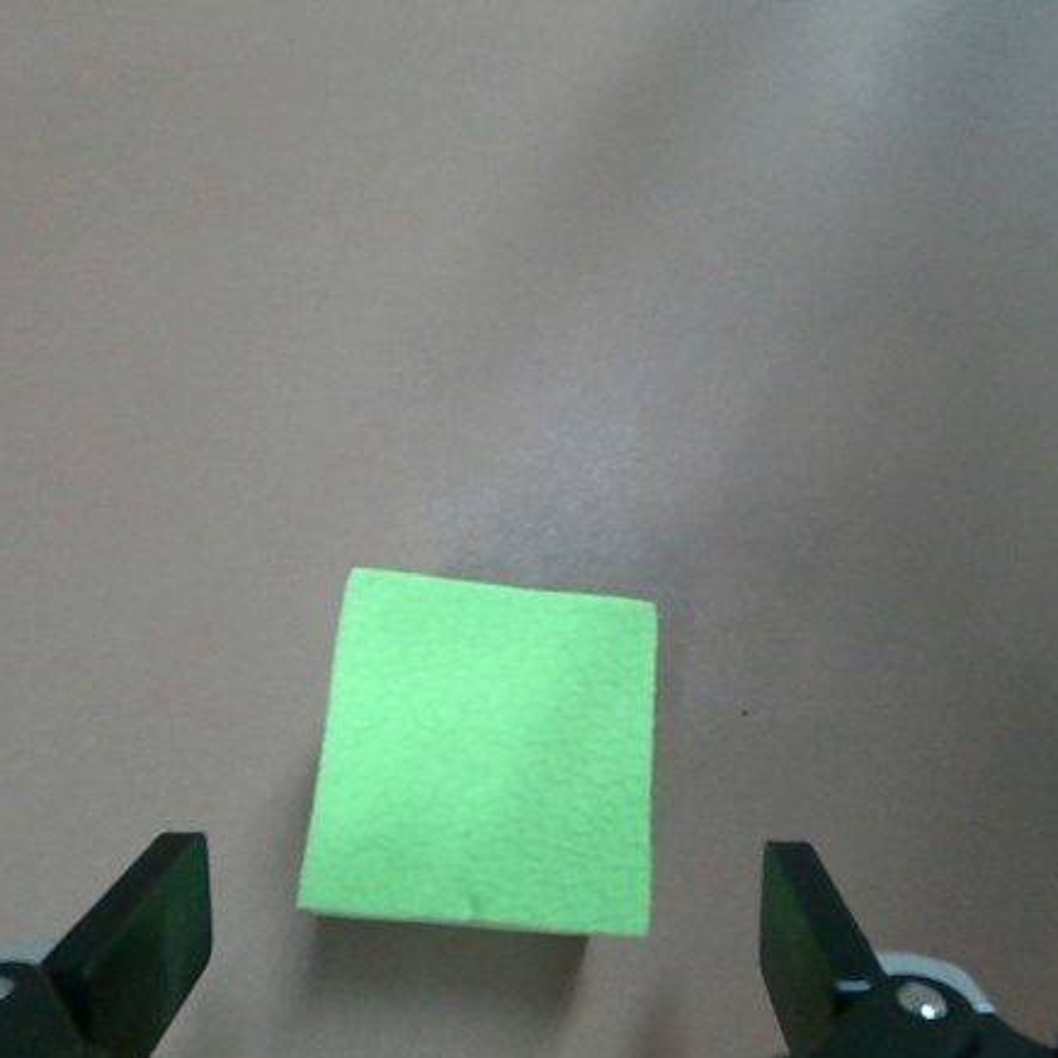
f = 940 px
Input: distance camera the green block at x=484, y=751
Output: It's about 0.166 m away.
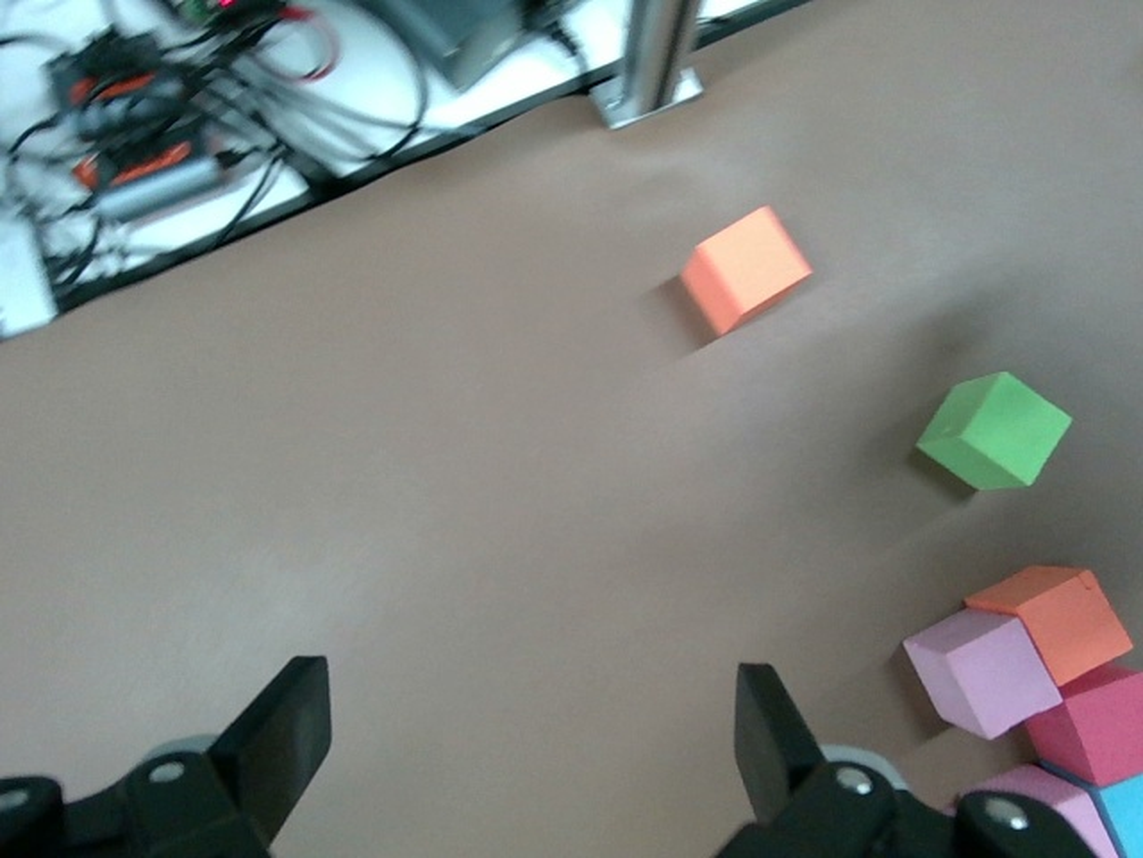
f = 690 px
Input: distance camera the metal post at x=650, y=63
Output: It's about 0.508 m away.
